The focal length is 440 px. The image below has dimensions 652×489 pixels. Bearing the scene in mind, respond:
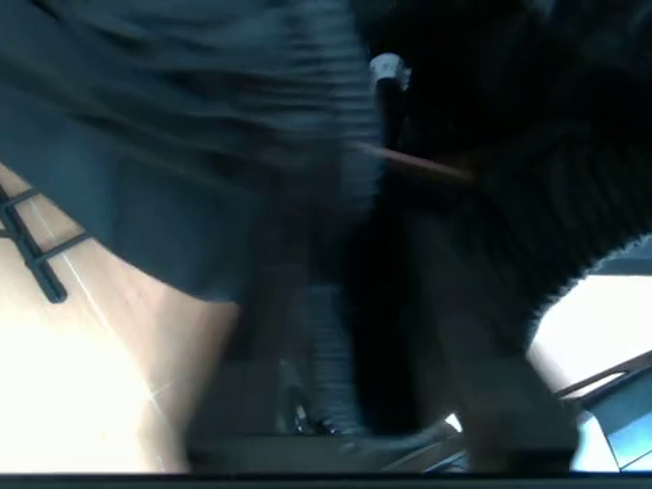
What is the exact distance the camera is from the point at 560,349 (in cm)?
134.6

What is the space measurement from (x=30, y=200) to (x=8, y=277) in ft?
0.71

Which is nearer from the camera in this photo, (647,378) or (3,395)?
(647,378)

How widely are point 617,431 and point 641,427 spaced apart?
0.083ft

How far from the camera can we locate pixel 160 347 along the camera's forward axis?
1.20 meters

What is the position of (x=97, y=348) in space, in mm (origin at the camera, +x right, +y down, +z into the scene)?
(-618, 280, 1176)

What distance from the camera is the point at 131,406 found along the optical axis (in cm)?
116.8

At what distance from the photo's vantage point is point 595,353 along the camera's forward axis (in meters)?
1.36

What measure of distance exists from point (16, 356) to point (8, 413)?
145mm

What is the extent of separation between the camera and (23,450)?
3.675ft

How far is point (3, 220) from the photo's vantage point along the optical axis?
3.710 ft

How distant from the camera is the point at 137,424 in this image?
1166 mm

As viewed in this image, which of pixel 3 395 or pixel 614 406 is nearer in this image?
pixel 614 406

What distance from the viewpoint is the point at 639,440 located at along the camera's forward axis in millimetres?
390

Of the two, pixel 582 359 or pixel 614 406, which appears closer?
pixel 614 406

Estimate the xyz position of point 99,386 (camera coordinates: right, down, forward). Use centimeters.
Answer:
(-60.5, 37.9, 116.4)

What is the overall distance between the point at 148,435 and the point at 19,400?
34.5 centimetres

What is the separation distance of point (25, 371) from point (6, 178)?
0.51m

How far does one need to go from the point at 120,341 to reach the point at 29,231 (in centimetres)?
38.8

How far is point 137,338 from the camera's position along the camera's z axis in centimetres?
119.3

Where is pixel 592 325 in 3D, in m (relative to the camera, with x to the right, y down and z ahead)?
(0.835, 0.253, 1.377)
